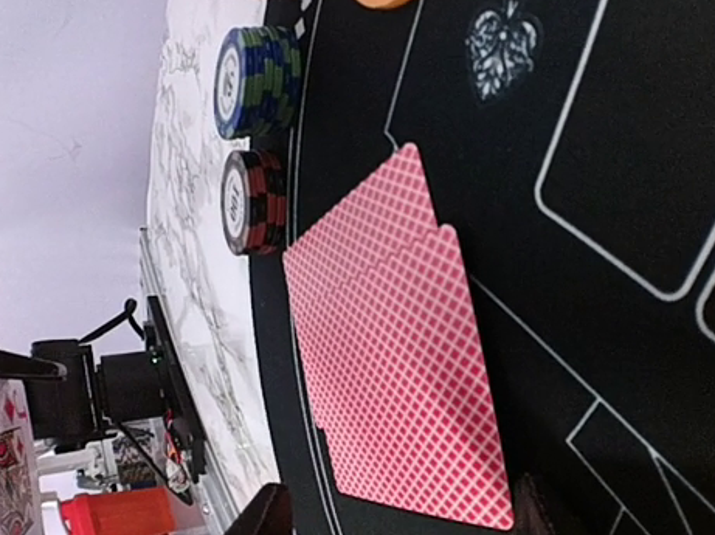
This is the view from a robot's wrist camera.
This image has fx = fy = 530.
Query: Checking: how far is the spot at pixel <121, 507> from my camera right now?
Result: Close to 69.1 cm.
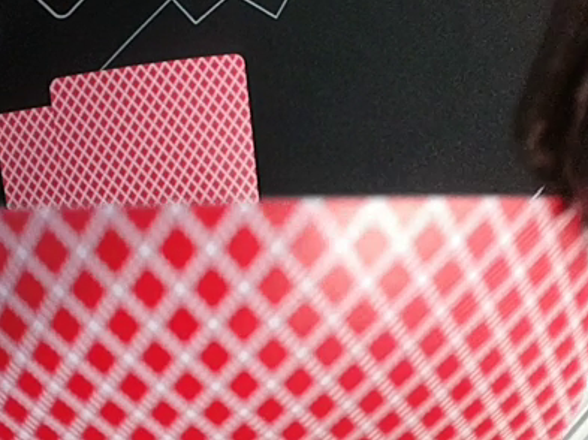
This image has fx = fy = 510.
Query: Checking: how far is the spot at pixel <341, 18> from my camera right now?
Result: Close to 16.0 cm.
